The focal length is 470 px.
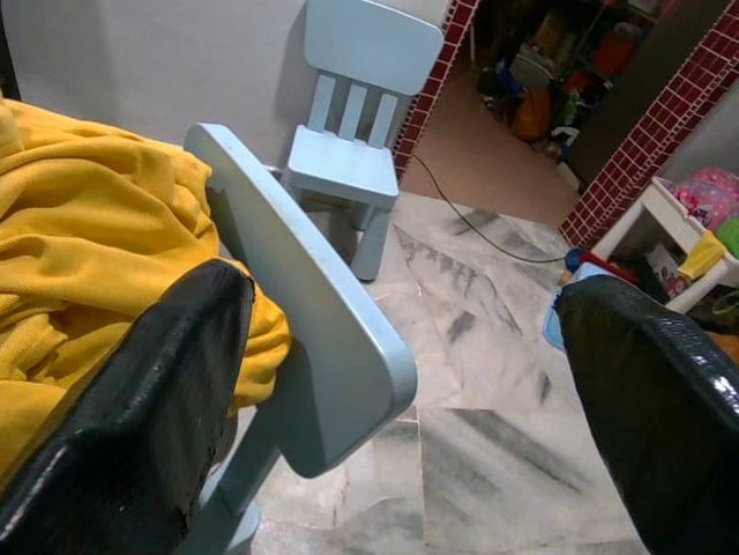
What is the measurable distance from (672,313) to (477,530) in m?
1.01

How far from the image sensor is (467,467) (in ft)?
3.35

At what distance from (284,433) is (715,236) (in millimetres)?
1497

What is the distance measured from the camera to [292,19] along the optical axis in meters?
1.18

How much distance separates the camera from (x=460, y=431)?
1078 mm

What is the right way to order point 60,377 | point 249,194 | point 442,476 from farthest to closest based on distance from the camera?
1. point 442,476
2. point 249,194
3. point 60,377

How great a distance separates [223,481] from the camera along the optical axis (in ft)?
1.82

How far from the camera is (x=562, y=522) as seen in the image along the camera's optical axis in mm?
1008

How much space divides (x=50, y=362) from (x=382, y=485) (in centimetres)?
81.4

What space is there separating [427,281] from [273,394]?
998mm

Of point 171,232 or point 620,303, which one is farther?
point 171,232

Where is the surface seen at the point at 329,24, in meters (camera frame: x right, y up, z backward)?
(-0.098, 0.615, -1.166)

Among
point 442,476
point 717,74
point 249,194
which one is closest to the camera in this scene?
point 249,194

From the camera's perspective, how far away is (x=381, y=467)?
0.96 m

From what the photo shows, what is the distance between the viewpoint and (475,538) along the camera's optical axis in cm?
92.7

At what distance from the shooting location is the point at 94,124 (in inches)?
13.54

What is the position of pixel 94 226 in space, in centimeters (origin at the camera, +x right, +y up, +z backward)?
(-17.4, 3.0, -29.8)

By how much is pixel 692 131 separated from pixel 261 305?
5.525 ft

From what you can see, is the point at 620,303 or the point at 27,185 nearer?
the point at 620,303

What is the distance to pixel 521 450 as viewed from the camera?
3.598 feet

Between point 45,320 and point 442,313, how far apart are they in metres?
1.16

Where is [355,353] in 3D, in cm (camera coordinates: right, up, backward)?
(-1.1, -6.2, -36.4)

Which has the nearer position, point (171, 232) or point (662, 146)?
point (171, 232)
